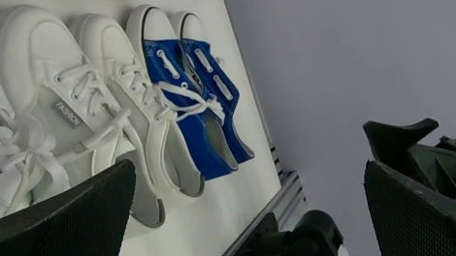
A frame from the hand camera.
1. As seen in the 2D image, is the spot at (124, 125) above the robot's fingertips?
Yes.
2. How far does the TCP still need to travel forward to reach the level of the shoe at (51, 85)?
14.5 cm along the approach axis.
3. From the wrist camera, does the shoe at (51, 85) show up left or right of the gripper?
Left for the shoe at (51, 85).
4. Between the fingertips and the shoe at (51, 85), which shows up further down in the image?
The fingertips are further down in the image.
